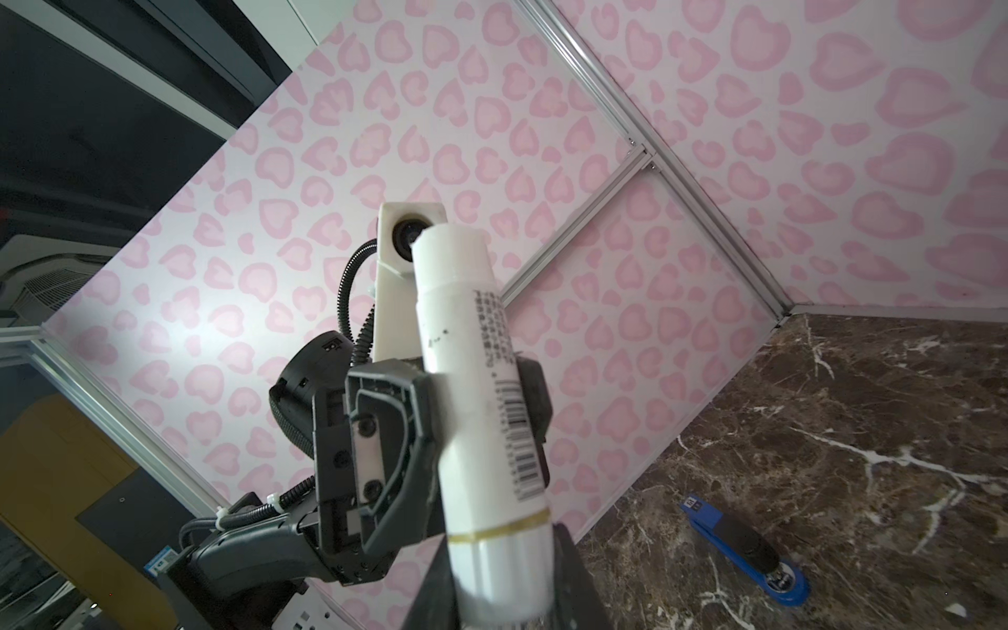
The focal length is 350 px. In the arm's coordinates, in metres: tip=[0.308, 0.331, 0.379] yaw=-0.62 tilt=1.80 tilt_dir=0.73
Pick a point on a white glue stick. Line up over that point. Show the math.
White glue stick: pixel (499, 526)
Where the gripper would land: (497, 518)
Offset right in the picture: about 0.011 m
Offset up in the picture: about -0.022 m
Picture right, in the arm's axes = (cos(yaw), sin(yaw)) = (cos(-0.62), sin(-0.62)) = (0.814, -0.581)
Picture up, in the arm's axes = (-sin(yaw), cos(yaw)) = (0.581, 0.814)
Move = offset right * picture right + offset up * picture up = 0.011 * (0.814, -0.581) + (-0.022) * (0.581, 0.814) = (-0.004, -0.024) m
New position = tip + move = (0.308, 0.331) + (-0.004, -0.024) = (0.304, 0.307) m
Distance to move = sqrt((-0.004)^2 + (-0.024)^2) = 0.024 m
Lined up to begin with (within 0.02 m)? 0.024 >= 0.02, so no
